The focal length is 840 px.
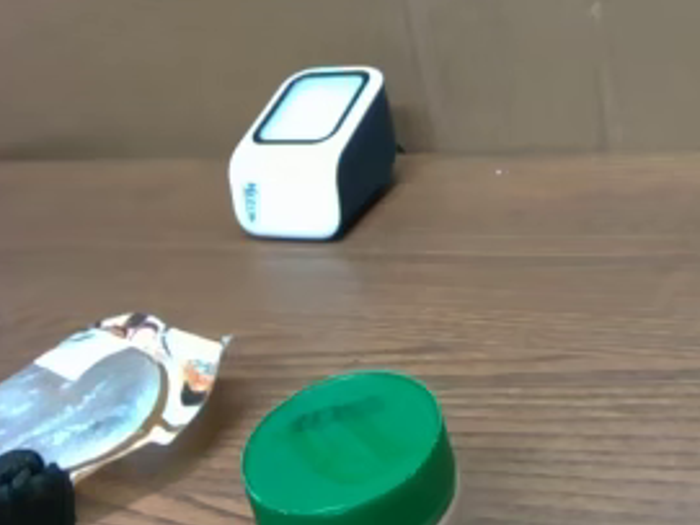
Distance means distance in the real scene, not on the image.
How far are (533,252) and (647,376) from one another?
5.72 inches

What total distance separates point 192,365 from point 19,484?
332mm

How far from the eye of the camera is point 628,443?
35.4cm

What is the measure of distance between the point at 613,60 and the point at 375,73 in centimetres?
17.6

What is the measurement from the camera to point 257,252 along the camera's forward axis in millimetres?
611

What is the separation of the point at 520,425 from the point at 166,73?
0.547 metres

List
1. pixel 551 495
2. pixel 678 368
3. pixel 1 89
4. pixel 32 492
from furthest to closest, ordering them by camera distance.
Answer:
1. pixel 1 89
2. pixel 678 368
3. pixel 551 495
4. pixel 32 492

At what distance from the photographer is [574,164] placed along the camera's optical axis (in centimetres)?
61.3

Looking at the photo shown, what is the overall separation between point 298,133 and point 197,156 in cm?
26.0

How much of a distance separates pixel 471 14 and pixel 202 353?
343 millimetres

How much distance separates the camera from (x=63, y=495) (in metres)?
0.101

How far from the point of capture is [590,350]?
0.416m

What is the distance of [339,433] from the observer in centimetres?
28.0

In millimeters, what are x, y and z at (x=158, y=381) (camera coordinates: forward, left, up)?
(410, 85, -53)

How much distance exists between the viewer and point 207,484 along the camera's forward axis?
40.8cm

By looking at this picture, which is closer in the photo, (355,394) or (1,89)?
(355,394)

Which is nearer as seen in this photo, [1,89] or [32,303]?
[32,303]

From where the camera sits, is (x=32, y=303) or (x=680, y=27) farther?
(x=32, y=303)

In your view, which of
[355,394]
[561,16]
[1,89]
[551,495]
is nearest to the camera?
[355,394]

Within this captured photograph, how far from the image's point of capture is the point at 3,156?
0.980m

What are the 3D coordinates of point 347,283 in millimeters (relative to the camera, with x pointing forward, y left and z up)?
(541, -1, -12)

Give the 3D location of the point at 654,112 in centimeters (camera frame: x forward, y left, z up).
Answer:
(59.0, -22.6, 11.1)

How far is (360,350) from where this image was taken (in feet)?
1.543
